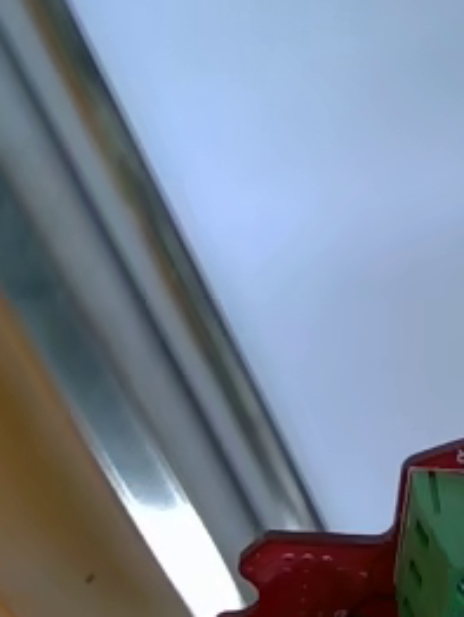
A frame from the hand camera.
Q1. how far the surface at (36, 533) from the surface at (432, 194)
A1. 4.4 in.

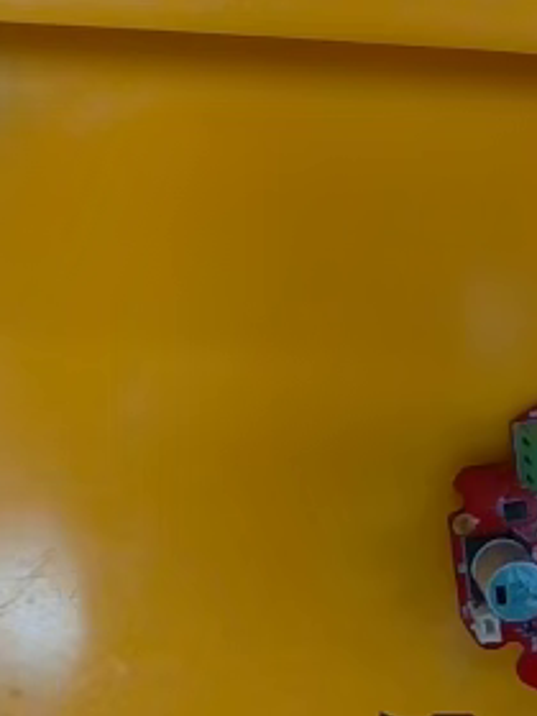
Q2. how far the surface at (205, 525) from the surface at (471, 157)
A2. 4.6 in.

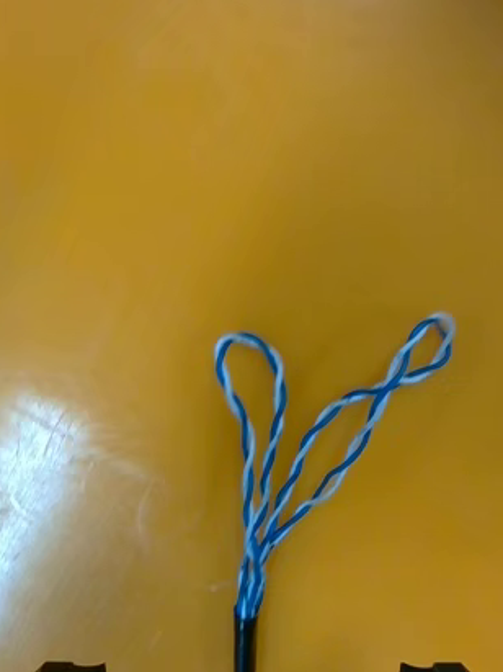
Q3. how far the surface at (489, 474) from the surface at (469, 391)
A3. 0.8 in.

